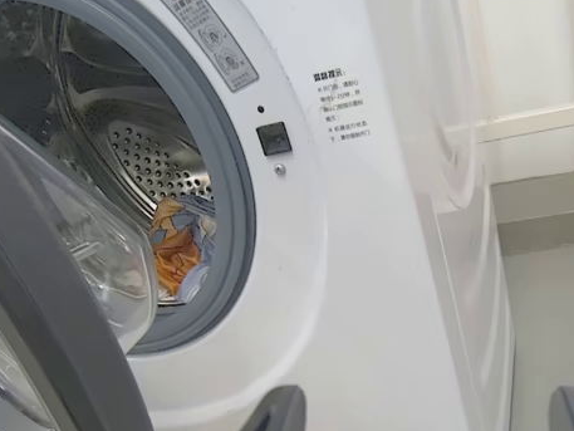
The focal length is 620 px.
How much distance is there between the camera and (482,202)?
0.714 metres

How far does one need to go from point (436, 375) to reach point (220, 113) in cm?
26.0

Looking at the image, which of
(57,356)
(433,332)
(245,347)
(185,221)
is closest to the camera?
(57,356)

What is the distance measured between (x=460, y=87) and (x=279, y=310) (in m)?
0.311

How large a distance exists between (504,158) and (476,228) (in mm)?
633

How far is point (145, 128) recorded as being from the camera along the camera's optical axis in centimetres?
86.8

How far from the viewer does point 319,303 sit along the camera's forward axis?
0.490 m

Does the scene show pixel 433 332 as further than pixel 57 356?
Yes

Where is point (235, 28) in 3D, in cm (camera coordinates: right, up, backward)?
(-3.2, 12.3, -44.3)

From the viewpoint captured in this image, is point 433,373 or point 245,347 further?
point 245,347

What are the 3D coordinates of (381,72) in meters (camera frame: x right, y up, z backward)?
(0.061, 0.090, -0.403)

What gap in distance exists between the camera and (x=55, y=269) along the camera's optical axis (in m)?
0.286

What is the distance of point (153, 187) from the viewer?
0.885 meters

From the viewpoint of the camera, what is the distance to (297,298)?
51.5 centimetres

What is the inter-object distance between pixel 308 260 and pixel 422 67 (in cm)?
18.0

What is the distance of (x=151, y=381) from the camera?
24.01 inches

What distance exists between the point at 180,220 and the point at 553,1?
771 millimetres

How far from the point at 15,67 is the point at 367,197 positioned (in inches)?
19.23

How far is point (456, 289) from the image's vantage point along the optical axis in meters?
0.505

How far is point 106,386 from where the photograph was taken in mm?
297

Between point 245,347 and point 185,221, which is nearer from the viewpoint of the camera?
point 245,347

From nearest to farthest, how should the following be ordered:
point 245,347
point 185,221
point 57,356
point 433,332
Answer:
point 57,356
point 433,332
point 245,347
point 185,221

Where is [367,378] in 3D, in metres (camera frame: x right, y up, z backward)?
(0.066, -0.137, -0.505)
